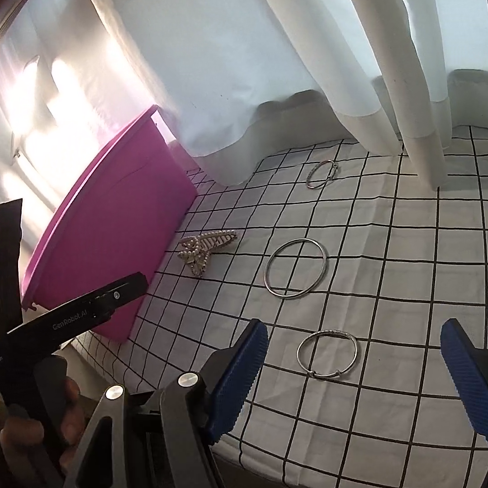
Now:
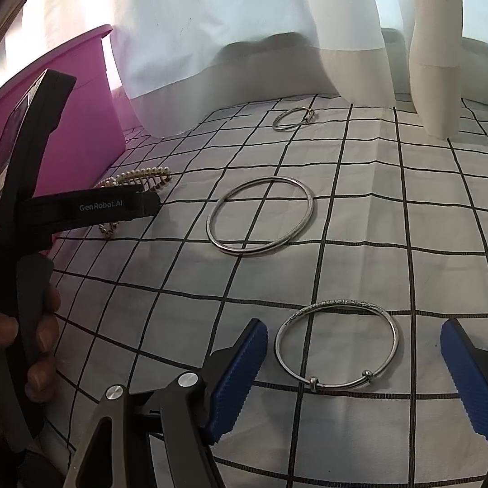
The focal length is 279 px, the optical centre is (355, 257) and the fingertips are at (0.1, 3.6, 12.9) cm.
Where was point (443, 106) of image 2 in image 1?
[427, 165]
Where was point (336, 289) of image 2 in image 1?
[332, 322]
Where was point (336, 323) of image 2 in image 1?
[329, 342]
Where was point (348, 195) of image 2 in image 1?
[348, 256]
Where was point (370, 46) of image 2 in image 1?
[367, 112]
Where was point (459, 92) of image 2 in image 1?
[445, 144]
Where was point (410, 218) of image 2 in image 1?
[385, 274]
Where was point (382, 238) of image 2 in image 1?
[363, 291]
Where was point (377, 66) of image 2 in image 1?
[378, 126]
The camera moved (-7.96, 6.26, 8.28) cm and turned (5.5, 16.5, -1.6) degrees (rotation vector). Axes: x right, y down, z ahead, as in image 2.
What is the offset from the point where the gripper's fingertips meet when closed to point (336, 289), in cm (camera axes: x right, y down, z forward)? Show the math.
Match in image 1: (332, 322)
Lens distortion: small
With the camera's turn undone = (332, 322) rotated by (-5.5, -16.5, 1.6) degrees = (242, 355)
Disparity in x = 242 - 336 = -94 px
Pixels from centre = 242 - 355 = -113 px
Depth = (focal length · move right - pixels from centre · move ahead) / disparity = (279 · (-7.96) - (-113) · 8.28) / (-94) = (-2220.84 - (-935.64)) / (-94) = -1285.2 / (-94) = 13.7 cm
Right of the camera = (x - centre x) · depth / focal length = (336 - 355) · 13.7 / 279 = -0.9 cm
Down from the camera = (y - centre y) · depth / focal length = (289 - 257) · 13.7 / 279 = 1.6 cm
Offset = (right, down, depth) - fingertips = (-0.9, 1.6, 13.7) - (0.1, 3.6, 12.9) = (-1.0, -2.0, 0.8) cm
Between the fingers? no
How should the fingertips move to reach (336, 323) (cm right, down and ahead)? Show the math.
Match in image 1: (329, 342)
Lens distortion: small
With the camera's turn undone = (329, 342) rotated by (-5.5, -16.5, 1.6) degrees = (237, 378)
Disparity in x = 237 - 336 = -99 px
Pixels from centre = 237 - 355 = -118 px
Depth = (focal length · move right - pixels from centre · move ahead) / disparity = (279 · (-7.96) - (-118) · 8.28) / (-99) = (-2220.84 - (-977.04)) / (-99) = -1243.8 / (-99) = 12.6 cm
Right of the camera = (x - centre x) · depth / focal length = (336 - 355) · 12.6 / 279 = -0.9 cm
Down from the camera = (y - centre y) · depth / focal length = (323 - 257) · 12.6 / 279 = 3.0 cm
Offset = (right, down, depth) - fingertips = (-0.9, 3.0, 12.6) - (0.1, 3.6, 12.9) = (-1.0, -0.6, -0.3) cm
Between the fingers? yes
